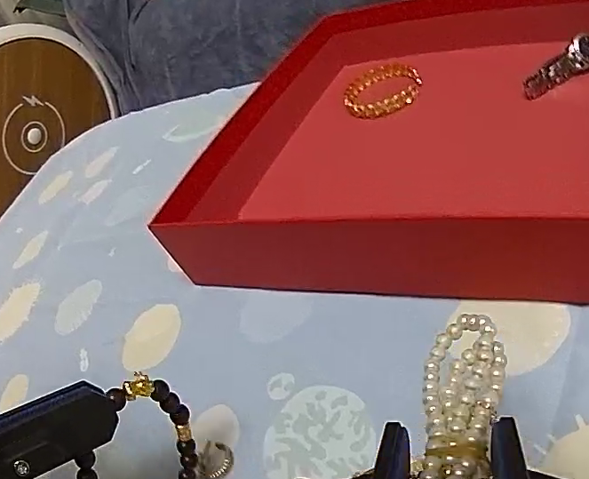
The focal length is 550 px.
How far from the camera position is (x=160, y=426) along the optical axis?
25.8cm

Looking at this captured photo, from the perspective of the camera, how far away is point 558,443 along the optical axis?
6.42 inches

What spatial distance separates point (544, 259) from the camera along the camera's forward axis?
18.7 cm

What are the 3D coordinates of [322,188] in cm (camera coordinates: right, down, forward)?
(1.6, -3.0, 33.1)

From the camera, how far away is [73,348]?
344 millimetres

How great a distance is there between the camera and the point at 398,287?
0.783ft

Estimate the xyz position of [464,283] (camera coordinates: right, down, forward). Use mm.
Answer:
(70, 18, 218)

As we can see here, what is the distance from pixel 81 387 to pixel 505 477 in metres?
0.145

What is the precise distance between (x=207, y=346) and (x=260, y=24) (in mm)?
855

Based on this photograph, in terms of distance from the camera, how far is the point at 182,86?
1.192m

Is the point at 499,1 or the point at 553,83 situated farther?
the point at 499,1

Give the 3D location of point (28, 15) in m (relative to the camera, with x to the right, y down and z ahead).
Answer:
(-0.771, -0.612, 1.301)

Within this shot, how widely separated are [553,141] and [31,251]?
0.461 metres

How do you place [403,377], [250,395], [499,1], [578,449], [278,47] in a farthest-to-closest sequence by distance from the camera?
[278,47] → [499,1] → [250,395] → [403,377] → [578,449]

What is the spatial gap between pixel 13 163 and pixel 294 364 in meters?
1.084

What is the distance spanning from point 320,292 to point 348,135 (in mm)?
137

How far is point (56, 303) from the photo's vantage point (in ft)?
1.303

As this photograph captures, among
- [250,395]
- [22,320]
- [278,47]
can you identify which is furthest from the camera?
[278,47]

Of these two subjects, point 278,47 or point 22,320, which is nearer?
point 22,320

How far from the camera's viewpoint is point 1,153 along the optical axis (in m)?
1.072

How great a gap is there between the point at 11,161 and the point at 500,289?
1.154 m

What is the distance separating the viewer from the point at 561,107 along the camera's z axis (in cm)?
29.1

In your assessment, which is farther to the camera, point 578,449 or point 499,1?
point 499,1
